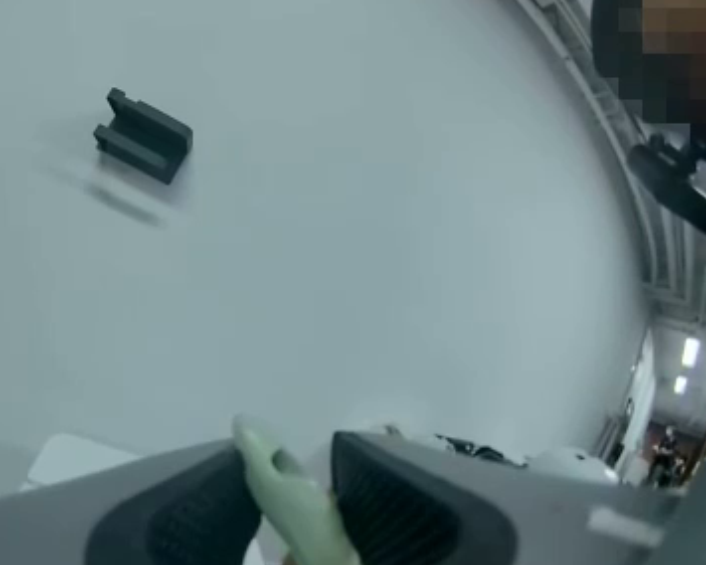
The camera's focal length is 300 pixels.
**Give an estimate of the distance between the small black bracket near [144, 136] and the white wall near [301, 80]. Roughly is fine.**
Roughly 39cm.

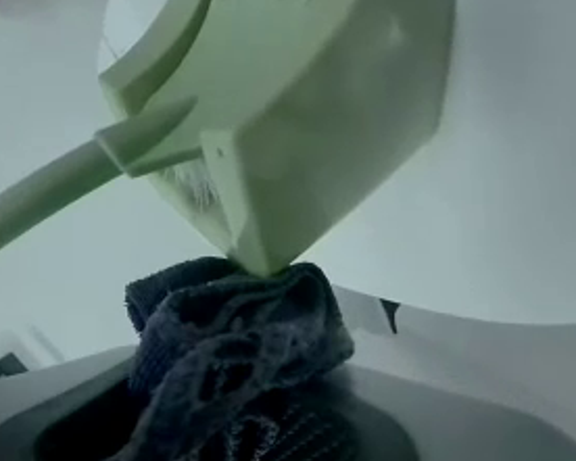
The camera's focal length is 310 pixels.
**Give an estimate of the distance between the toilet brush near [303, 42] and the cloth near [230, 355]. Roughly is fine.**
Roughly 8cm.

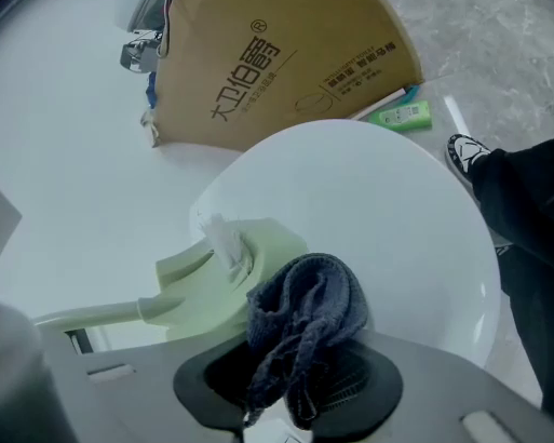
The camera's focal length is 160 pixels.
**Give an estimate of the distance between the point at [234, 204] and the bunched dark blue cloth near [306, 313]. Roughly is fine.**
Roughly 20cm.

